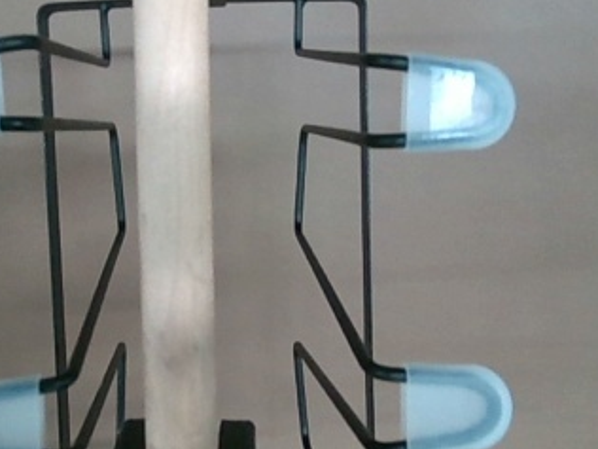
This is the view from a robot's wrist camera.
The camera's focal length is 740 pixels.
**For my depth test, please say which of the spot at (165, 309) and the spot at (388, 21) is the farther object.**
I think the spot at (388, 21).

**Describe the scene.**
A pale, wood-like vertical bar stands in front of a bent black wire frame. Translucent bluish caps cover the wire ends on both sides, and the background is a plain greyish-brown surface.

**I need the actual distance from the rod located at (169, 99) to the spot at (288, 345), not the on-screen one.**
Straight line: 37.1 cm.

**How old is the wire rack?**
I can't tell its age from the photo.

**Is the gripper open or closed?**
Can't tell from this view.

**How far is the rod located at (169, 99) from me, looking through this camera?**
It's 12.6 cm away.

